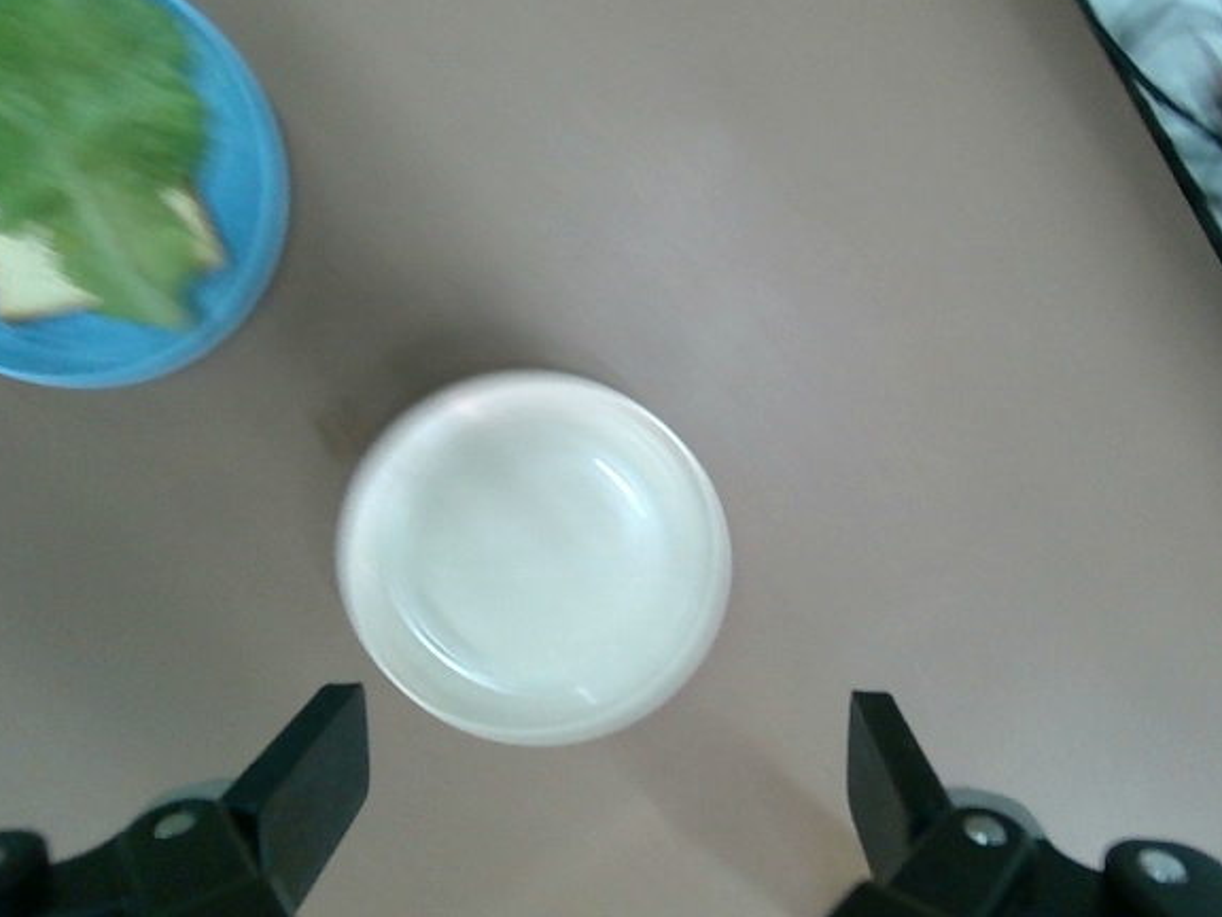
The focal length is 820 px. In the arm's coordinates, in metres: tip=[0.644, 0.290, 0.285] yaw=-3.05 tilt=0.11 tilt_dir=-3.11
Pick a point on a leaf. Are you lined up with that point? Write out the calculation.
Leaf: at (96, 115)
Going straight down, the gripper lands at: (584, 459)
Error right in the picture ~ -0.216 m
Error up in the picture ~ 0.169 m
Picture right, in the arm's axes = (cos(yaw), sin(yaw)) = (cos(-3.05), sin(-3.05)) = (-0.996, -0.091)
Picture up, in the arm's axes = (-sin(yaw), cos(yaw)) = (0.091, -0.996)
Move = error right * picture right + error up * picture up = -0.216 * (-0.996, -0.091) + 0.169 * (0.091, -0.996) = (0.231, -0.149) m
New position = tip + move = (0.644, 0.290) + (0.231, -0.149) = (0.875, 0.141) m
Distance to move = sqrt(0.231**2 + (-0.149)**2) = 0.275 m
Lined up (within 0.02 m)? 0.275 >= 0.02, so no
